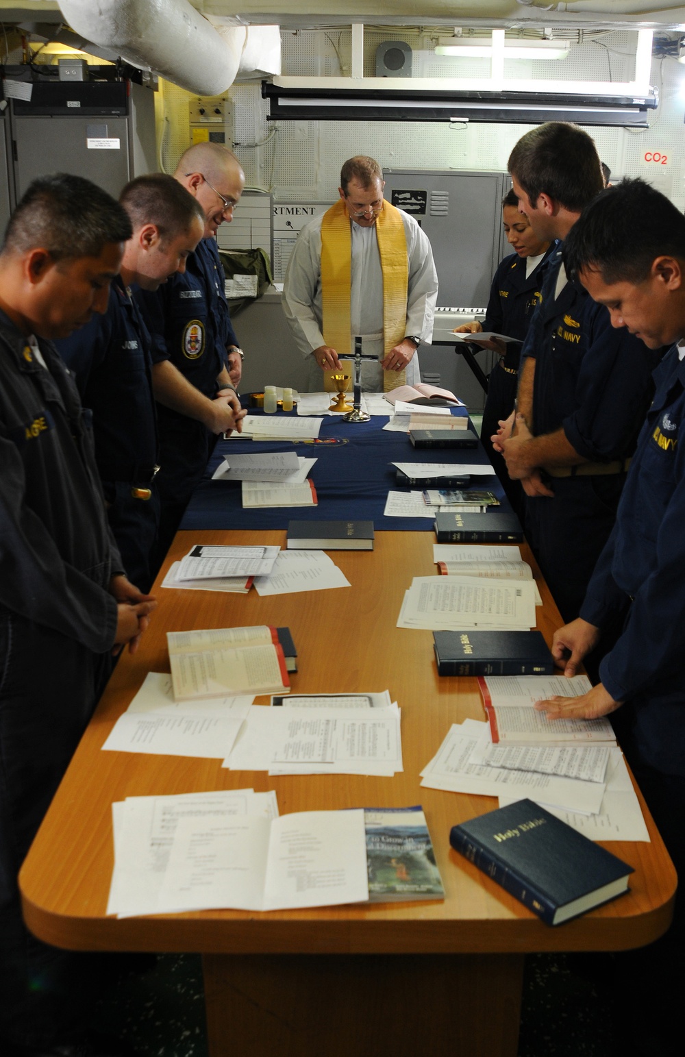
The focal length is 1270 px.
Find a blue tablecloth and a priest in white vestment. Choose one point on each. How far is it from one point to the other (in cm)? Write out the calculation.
Blue tablecloth: pixel (333, 478), depth ≈ 315.8 cm
Priest in white vestment: pixel (366, 283), depth ≈ 445.2 cm
Difference in the image plane ≈ 73.8 cm
Depth difference = 445.2 - 315.8 = 129.4 cm
Total distance = √(difference in the image plane² + depth difference²) = √(73.8² + 129.4²) = 149.0 cm
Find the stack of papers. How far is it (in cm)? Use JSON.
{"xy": [543, 780], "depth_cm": 197.6}
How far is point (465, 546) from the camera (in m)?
2.723
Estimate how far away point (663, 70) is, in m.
6.162
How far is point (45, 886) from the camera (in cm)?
180.8
